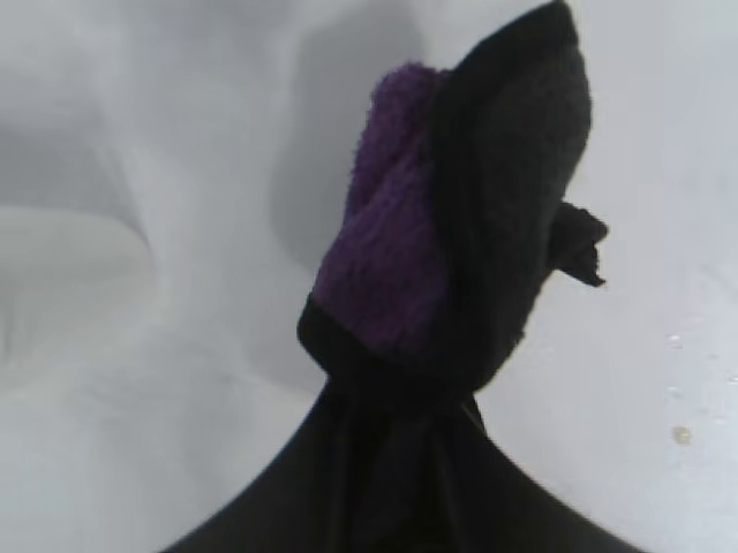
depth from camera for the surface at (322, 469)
Looks like 0.082 metres.

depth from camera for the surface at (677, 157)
Looks like 0.178 metres.

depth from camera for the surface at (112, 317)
Looks like 0.225 metres.

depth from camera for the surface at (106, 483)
Looks like 0.229 metres.

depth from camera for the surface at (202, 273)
Looks like 0.217 metres.

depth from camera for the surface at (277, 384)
Looks like 0.211 metres.

